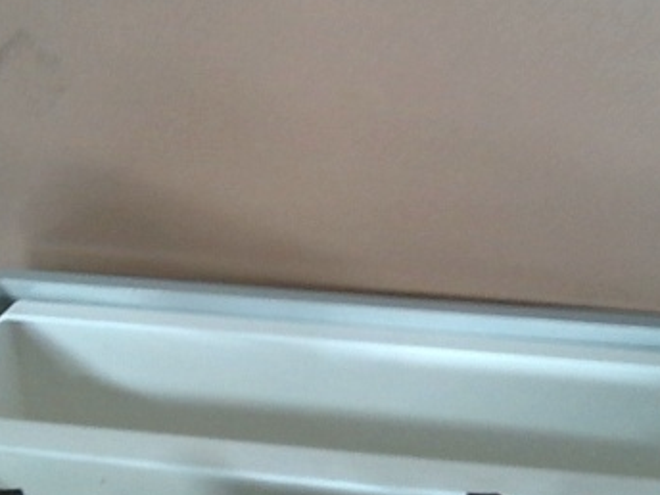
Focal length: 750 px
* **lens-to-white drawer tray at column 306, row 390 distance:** 252 mm
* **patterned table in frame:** no
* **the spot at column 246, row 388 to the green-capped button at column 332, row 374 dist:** not in view
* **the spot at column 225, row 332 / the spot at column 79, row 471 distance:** 72 mm
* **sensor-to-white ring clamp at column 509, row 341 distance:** can't see any white ring clamp
